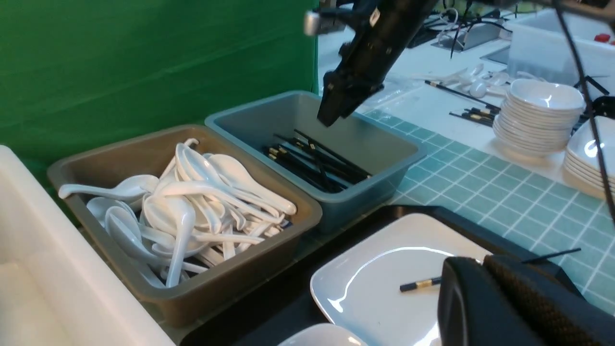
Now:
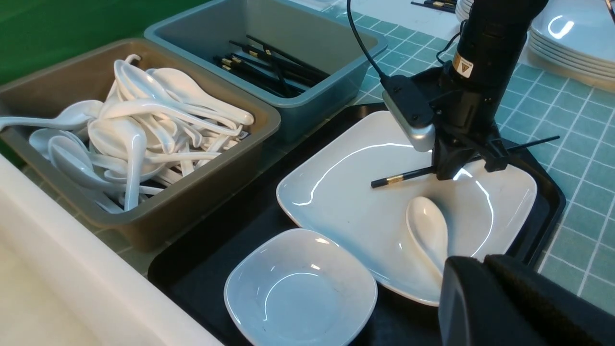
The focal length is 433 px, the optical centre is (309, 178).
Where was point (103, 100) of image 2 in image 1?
[158, 175]
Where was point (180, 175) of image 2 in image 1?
[221, 255]
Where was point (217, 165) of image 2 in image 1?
[259, 251]
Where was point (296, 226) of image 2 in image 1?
[327, 320]
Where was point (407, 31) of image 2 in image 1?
[445, 140]
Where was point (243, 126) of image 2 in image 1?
[285, 215]
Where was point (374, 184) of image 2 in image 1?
[403, 288]
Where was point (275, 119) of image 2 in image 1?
[316, 213]
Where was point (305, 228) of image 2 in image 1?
[336, 324]
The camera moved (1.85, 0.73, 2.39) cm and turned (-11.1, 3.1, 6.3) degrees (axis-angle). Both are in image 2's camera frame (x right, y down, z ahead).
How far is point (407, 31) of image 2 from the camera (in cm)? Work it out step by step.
Match in image 1: (445, 140)
Lens distortion: small
Corrected for the turn = (445, 140) rotated by (11.1, -3.1, -6.3) degrees = (415, 40)
Disparity in y = 40 − 31 = 9 px, too small to triangulate
Estimated depth ≈ 83.4 cm
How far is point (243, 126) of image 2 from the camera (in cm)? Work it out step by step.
Match in image 1: (285, 215)
Lens distortion: small
Corrected for the turn = (285, 215) rotated by (11.1, -3.1, -6.3) degrees = (261, 135)
Disparity in x = 261 − 243 = 18 px
Pixels from centre = 261 − 309 = -48 px
Depth = (focal length × move right − pixels from centre × move ahead) / disparity = (433 × 1.85 − (-48) × 2.39) / 18 = (801.05 − (-114.72)) / 18 = 915.77 / 18 = 50.9 cm
